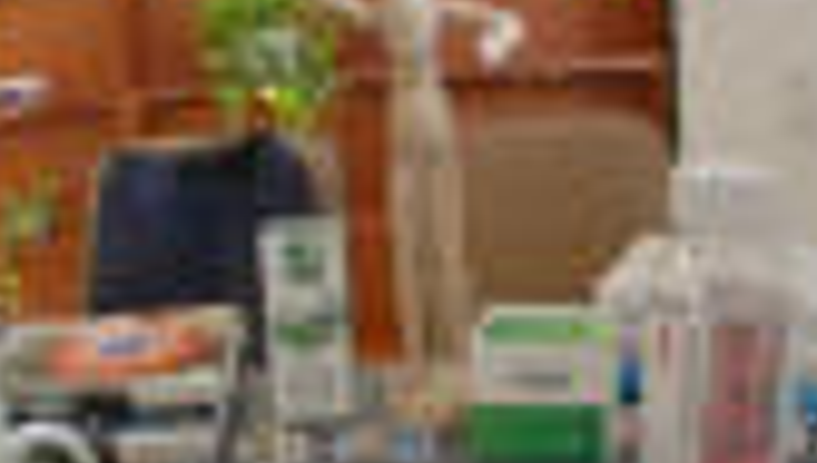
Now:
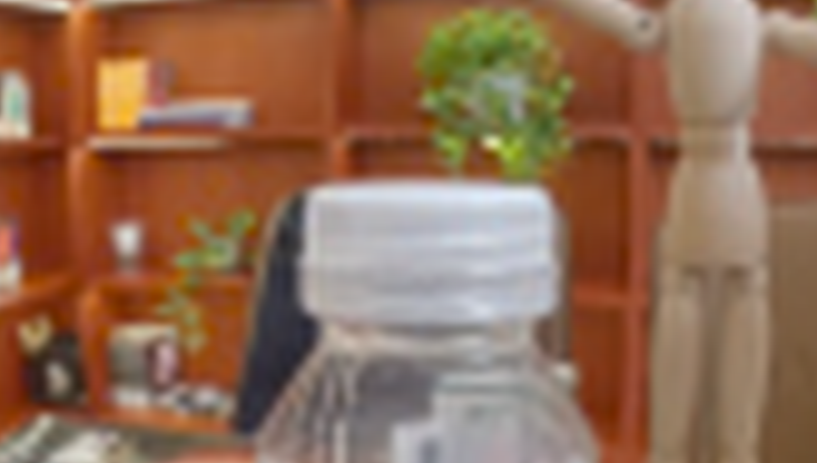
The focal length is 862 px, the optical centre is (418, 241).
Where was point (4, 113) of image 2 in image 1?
out of view
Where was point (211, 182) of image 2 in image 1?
[15, 156]
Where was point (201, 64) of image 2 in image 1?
out of view
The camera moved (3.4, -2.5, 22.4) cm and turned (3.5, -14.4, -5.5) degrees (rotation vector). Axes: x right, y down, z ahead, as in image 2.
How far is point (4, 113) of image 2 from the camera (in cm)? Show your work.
Match in image 1: out of view, so can't triangulate
Depth ≈ 216.8 cm
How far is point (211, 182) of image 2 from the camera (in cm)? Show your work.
Match in image 1: (15, 156)
Lens distortion: too large to triangulate
Depth ≈ 247.2 cm
